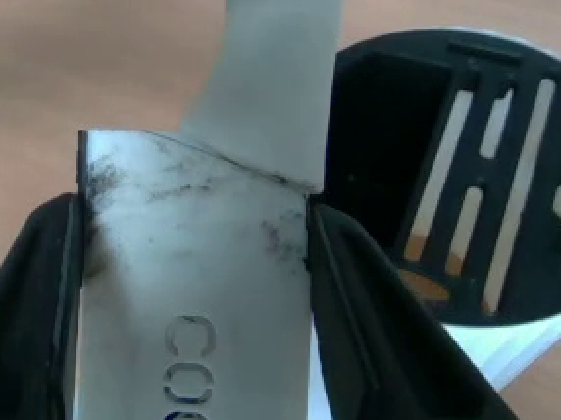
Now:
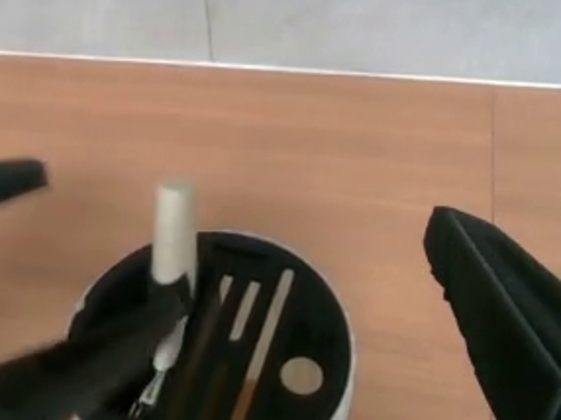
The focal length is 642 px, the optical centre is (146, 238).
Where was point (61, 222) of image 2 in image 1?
[203, 48]
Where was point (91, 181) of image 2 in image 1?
hidden
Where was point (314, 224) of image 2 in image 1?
hidden
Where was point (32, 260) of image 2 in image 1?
[166, 85]
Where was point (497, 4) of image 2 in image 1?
out of view
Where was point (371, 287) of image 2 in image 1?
out of view
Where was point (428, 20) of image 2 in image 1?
out of view
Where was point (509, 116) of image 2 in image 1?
out of view
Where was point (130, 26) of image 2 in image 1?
out of view
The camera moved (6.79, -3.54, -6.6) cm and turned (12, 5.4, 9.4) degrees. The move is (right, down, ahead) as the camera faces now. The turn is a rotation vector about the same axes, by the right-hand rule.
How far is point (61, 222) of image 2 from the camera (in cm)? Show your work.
In image 1: (203, 48)
Lens distortion: small
Corrected for the turn = (203, 48) rotated by (-12, -5.4, -9.4) degrees = (122, 186)
Shift in x = 122 − 61 = 61 px
Pixels from centre = 122 − 146 = -24 px
Depth = (focal length × move right − pixels from centre × move ahead) ÷ shift = (642 × 6.79 − (-24) × (-6.6)) ÷ 61 = (4359.18 − 158.4) ÷ 61 = 4200.78 ÷ 61 = 68.9 cm
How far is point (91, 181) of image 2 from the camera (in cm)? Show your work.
In image 1: hidden, so can't triangulate
Estimated depth ≈ 73.6 cm
